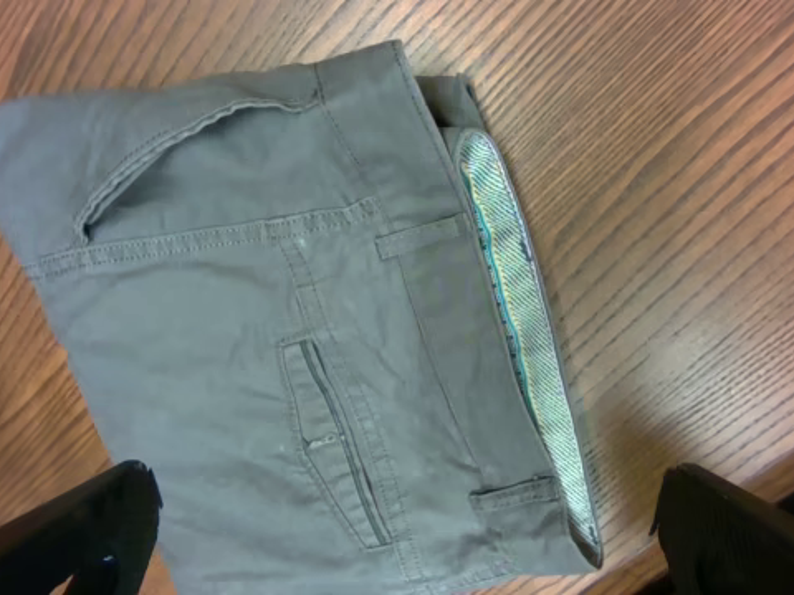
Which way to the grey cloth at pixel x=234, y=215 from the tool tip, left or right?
It's left for the grey cloth at pixel x=234, y=215.
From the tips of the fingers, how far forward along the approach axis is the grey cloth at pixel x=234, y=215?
20.3 centimetres or so.
